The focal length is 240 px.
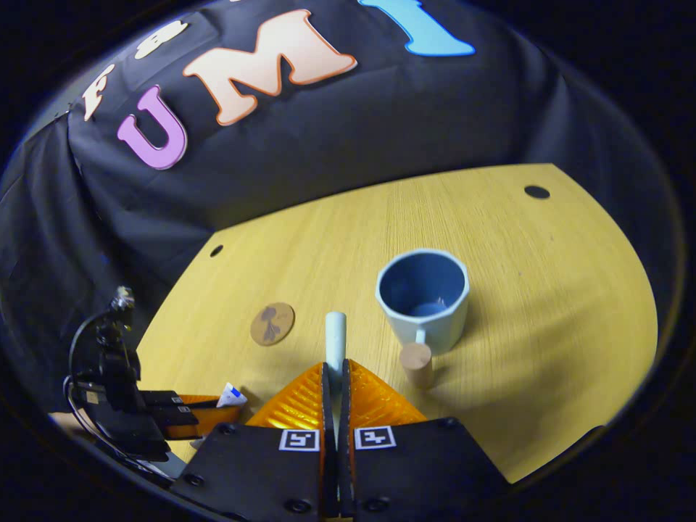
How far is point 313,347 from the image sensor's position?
0.288m

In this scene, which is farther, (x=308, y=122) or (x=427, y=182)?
(x=427, y=182)

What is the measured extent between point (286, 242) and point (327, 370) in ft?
1.410

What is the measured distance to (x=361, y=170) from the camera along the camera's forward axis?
1.706ft

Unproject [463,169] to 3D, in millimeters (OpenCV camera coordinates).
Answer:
(287, -255, 481)

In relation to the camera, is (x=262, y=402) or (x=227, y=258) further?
(x=227, y=258)

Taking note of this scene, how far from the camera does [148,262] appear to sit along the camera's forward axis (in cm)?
60.1

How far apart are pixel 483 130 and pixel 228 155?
622 millimetres

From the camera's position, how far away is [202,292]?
0.495 m

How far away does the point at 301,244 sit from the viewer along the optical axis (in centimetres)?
48.6

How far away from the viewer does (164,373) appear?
0.340m

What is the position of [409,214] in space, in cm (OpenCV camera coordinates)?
(12.0, -10.2, 43.0)

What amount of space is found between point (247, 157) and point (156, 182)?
12.57 inches

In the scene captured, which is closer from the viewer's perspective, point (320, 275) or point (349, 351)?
point (349, 351)

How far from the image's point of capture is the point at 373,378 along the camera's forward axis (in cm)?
11.2

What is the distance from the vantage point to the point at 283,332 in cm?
32.0

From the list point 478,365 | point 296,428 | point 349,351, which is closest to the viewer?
point 296,428

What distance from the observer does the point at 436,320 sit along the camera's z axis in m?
0.158

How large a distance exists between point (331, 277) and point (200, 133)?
0.532m

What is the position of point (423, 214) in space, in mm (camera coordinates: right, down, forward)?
(142, -100, 417)

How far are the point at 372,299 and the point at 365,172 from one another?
365mm

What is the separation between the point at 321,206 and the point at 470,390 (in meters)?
0.548

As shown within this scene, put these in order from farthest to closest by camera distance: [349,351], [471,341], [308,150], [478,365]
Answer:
[308,150] → [349,351] → [471,341] → [478,365]
